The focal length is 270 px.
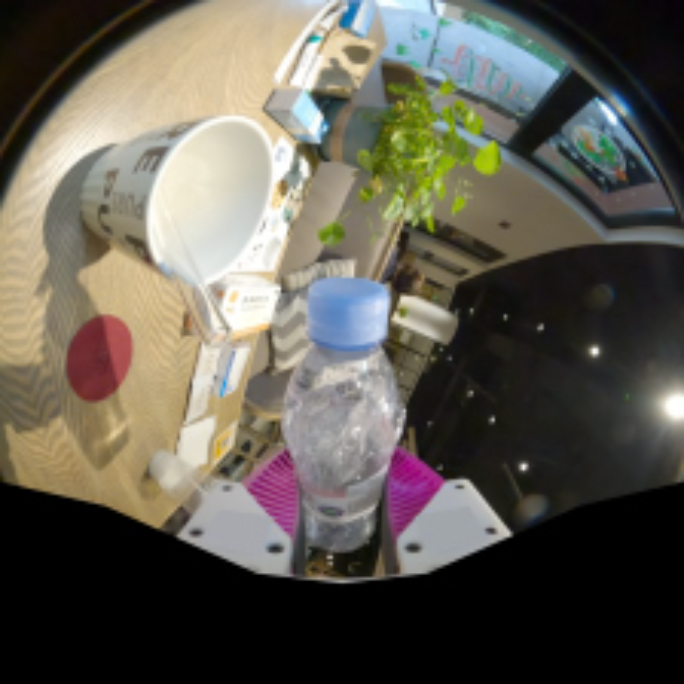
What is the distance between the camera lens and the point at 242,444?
3053 millimetres

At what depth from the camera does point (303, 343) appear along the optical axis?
48.40 inches

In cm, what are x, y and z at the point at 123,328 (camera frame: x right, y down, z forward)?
(-21.3, -1.2, 19.1)

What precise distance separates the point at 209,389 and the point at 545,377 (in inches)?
128.79

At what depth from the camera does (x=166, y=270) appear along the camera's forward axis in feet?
0.299

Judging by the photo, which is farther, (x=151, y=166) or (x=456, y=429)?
(x=456, y=429)

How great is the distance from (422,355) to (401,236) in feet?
11.253

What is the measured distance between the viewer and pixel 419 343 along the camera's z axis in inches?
248.67

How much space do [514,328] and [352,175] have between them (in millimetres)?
3264

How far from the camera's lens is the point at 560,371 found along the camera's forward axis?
7.080 feet

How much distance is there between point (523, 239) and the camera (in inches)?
89.05

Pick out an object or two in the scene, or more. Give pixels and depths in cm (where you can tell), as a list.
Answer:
- white cup (193,190): 13.1 cm
- leafy green plant (422,154): 29.5 cm
- wooden tabletop (87,291)
- clear plastic water bottle (343,429)

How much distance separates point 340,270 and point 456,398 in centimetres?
412.5

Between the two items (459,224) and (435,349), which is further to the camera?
(435,349)

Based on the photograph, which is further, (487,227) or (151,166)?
(487,227)

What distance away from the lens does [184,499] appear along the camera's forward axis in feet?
0.910

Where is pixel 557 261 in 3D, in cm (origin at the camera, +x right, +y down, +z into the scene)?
(244.9, -91.2, 219.0)

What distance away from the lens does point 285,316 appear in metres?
1.117
